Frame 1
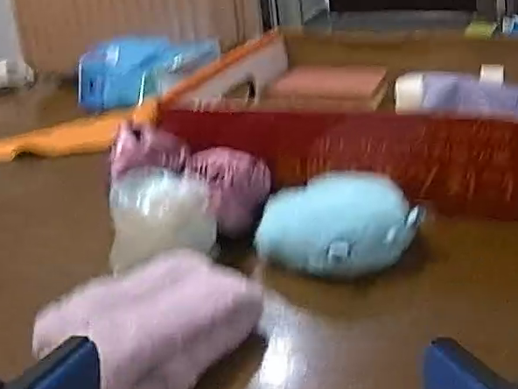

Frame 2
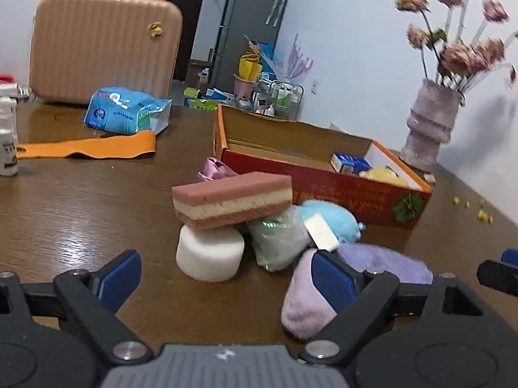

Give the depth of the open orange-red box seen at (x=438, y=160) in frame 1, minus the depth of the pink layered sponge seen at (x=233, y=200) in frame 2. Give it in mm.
98
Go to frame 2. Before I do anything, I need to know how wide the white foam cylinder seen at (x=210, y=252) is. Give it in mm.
59
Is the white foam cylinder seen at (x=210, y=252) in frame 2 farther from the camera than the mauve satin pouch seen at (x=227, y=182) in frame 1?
no
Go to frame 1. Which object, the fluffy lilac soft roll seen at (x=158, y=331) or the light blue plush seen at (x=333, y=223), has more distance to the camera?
light blue plush
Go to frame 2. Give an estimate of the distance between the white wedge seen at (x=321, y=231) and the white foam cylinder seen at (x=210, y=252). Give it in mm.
111
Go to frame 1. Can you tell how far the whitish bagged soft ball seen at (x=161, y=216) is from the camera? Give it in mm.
340
